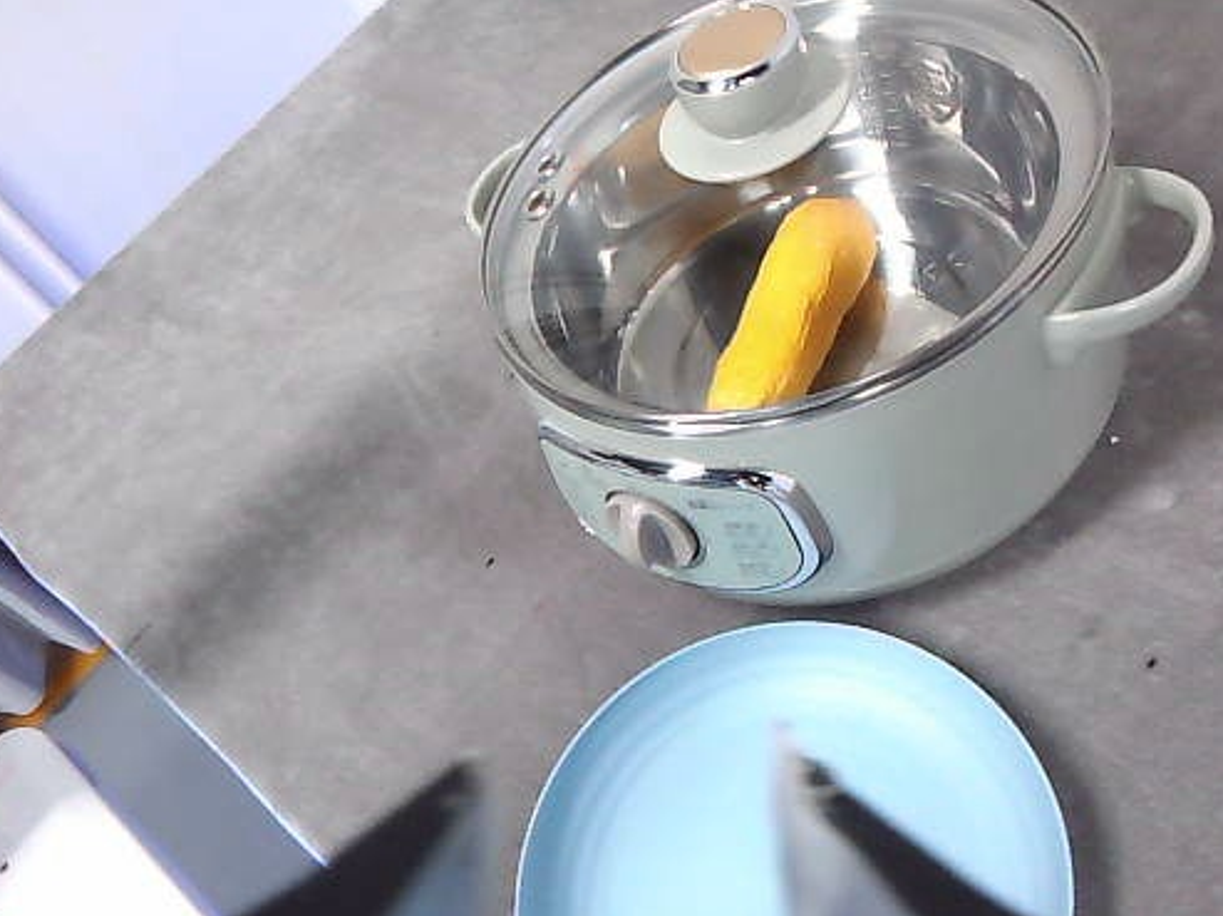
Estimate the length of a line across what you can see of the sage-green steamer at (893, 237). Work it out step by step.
True size ≈ 24.2 cm
Endpoints: (553, 483), (1107, 84)
Size in pixels = √((1107 − 553)² + (483 − 84)²) = 683 px
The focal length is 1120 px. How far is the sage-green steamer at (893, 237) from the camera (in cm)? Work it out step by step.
Distance = focal length × true size / size in pixels = 1120 × 24.2 / 683 = 39.7 cm
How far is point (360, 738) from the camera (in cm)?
52.8
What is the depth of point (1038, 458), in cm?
40.9
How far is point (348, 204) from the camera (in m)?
0.777
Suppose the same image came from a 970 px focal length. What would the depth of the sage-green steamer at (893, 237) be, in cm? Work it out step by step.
Distance = focal length × true size / size in pixels = 970 × 24.2 / 683 = 34.4 cm
